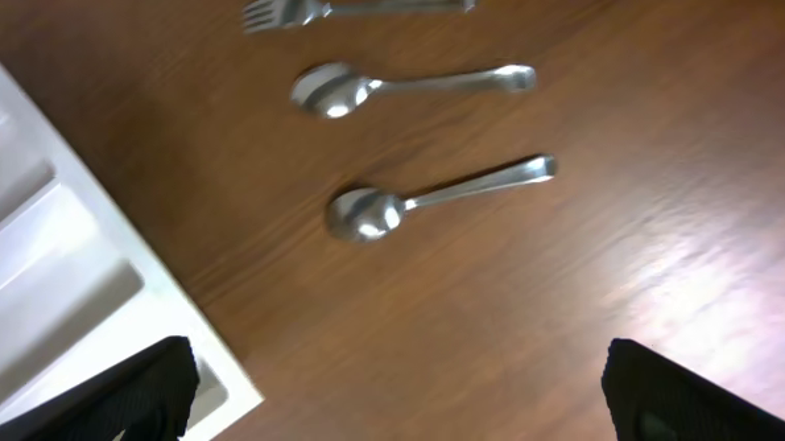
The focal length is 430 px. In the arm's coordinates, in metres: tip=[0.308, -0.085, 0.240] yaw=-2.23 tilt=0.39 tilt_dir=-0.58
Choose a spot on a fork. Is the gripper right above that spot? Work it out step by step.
Fork: at (290, 7)
Spot straight below the gripper: (406, 233)
Offset right in the image ≈ -0.093 m
Offset up in the image ≈ 0.179 m
Image right, in the arm's axes = (cos(yaw), sin(yaw)) = (cos(-2.23), sin(-2.23)) = (-0.612, -0.790)
Image up, in the arm's axes = (-sin(yaw), cos(yaw)) = (0.790, -0.612)
Move = offset right × image right + offset up × image up = -0.093 × (-0.612, -0.790) + 0.179 × (0.790, -0.612) = (0.198, -0.036) m
New position = tip + move = (0.308, -0.085) + (0.198, -0.036) = (0.506, -0.121) m
Length of the move = √(0.198² + (-0.036)²) = 0.201 m
Lined up (within 0.02 m)? 0.201 ≥ 0.02, so no
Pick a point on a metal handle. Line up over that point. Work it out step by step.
Metal handle: at (534, 170)
Spot straight below the gripper: (406, 233)
Offset right in the image ≈ 0.100 m
Offset up in the image ≈ 0.050 m
Image right, in the arm's axes = (cos(yaw), sin(yaw)) = (cos(-2.23), sin(-2.23)) = (-0.612, -0.790)
Image up, in the arm's axes = (-sin(yaw), cos(yaw)) = (0.790, -0.612)
Move = offset right × image right + offset up × image up = 0.100 × (-0.612, -0.790) + 0.050 × (0.790, -0.612) = (-0.022, -0.110) m
New position = tip + move = (0.308, -0.085) + (-0.022, -0.110) = (0.286, -0.195) m
Length of the move = √((-0.022)² + (-0.110)²) = 0.112 m
Lined up before the move (within 0.02 m)? 0.112 ≥ 0.02, so no
